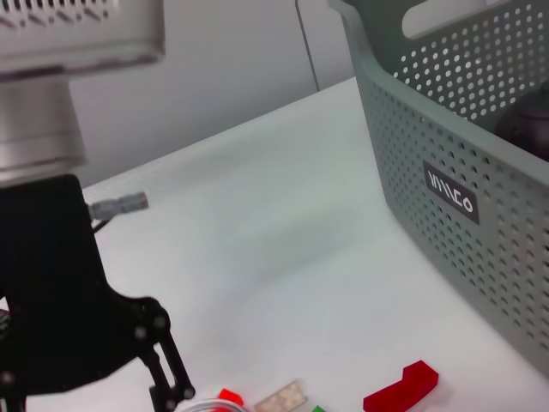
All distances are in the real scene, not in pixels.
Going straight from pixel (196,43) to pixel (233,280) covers 385 millimeters.
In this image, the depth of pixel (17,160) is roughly 221 millimeters.
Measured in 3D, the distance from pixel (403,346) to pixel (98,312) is 206 millimeters.
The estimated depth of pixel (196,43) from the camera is 708 millimeters.
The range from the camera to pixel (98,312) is 250 millimeters.
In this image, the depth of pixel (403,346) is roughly 356 millimeters.
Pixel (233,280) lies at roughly 463 millimeters from the camera.
